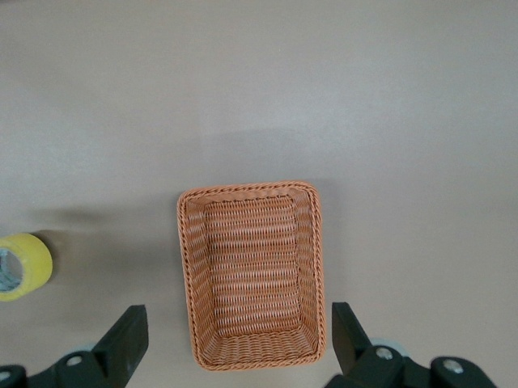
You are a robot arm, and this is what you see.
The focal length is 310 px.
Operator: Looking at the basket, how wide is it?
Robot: 24.0cm
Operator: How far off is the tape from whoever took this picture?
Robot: 53.1cm
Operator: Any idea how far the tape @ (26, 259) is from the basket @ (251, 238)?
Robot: 39.0cm
